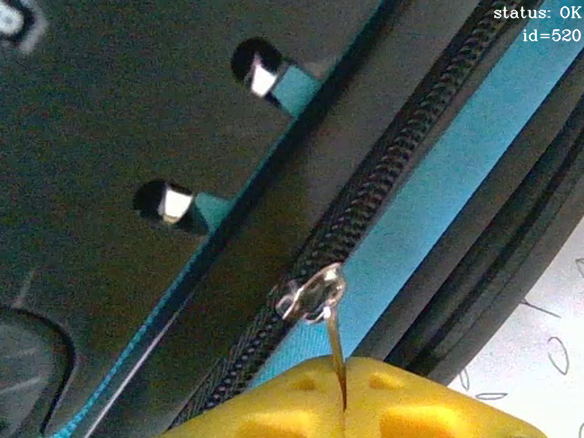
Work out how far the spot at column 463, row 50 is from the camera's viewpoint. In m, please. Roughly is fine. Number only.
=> 0.07
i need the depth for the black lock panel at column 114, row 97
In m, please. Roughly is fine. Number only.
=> 0.05
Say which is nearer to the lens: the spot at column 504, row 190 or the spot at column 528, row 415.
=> spot at column 504, row 190
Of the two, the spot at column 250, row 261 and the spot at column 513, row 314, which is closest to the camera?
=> spot at column 250, row 261
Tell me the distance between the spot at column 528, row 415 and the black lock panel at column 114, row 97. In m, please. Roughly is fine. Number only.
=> 0.15
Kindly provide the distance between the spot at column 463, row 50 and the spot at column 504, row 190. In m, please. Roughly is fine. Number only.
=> 0.03
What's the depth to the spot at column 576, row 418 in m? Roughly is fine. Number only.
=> 0.14
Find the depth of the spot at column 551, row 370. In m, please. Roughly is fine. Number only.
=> 0.15
